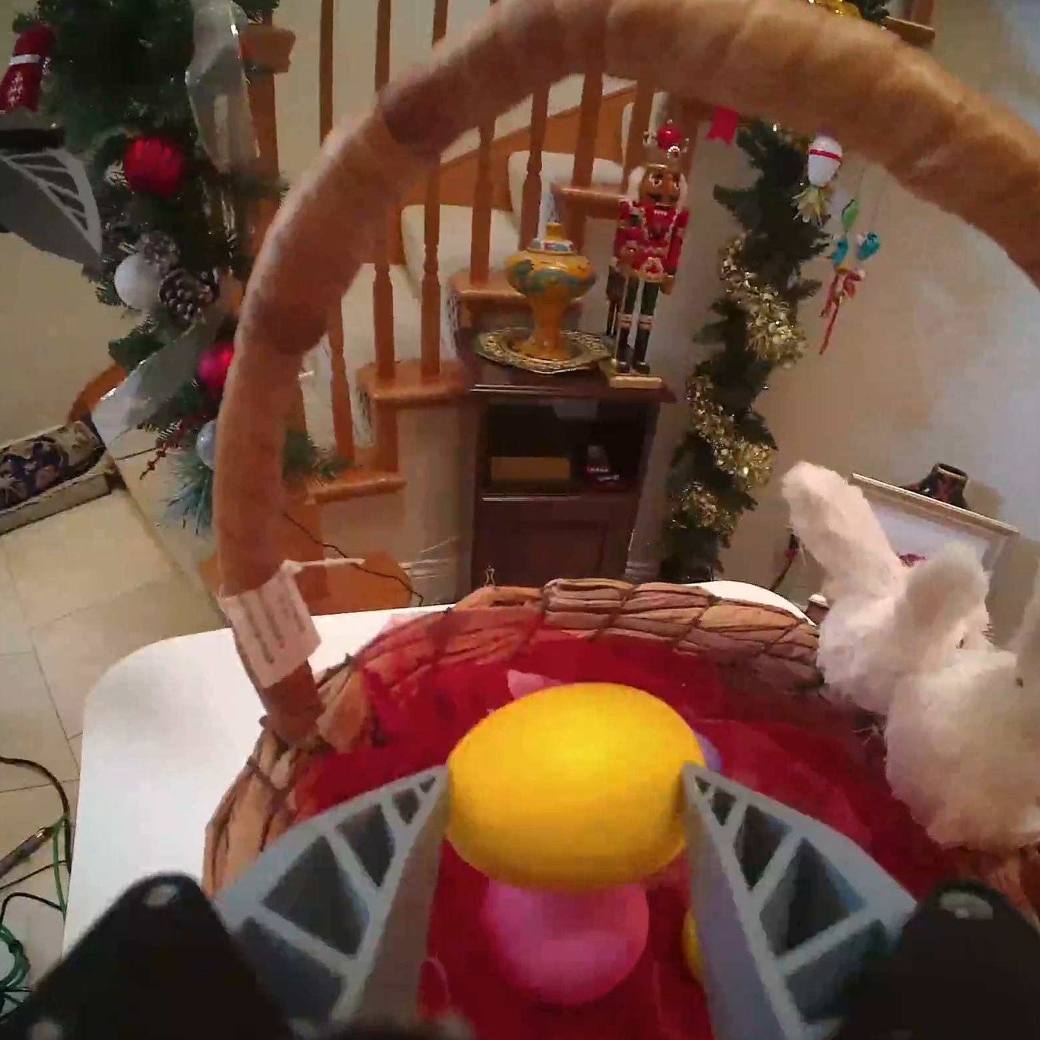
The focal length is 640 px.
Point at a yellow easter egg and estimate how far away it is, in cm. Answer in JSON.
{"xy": [565, 780], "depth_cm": 11.4}
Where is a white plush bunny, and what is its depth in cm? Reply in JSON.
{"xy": [984, 691], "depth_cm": 16.0}
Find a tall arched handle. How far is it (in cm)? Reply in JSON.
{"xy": [717, 57], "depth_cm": 6.6}
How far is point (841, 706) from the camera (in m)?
0.224
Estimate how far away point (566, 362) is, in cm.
105.5
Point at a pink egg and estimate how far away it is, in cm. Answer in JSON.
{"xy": [565, 946], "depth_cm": 13.4}
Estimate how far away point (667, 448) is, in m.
1.263
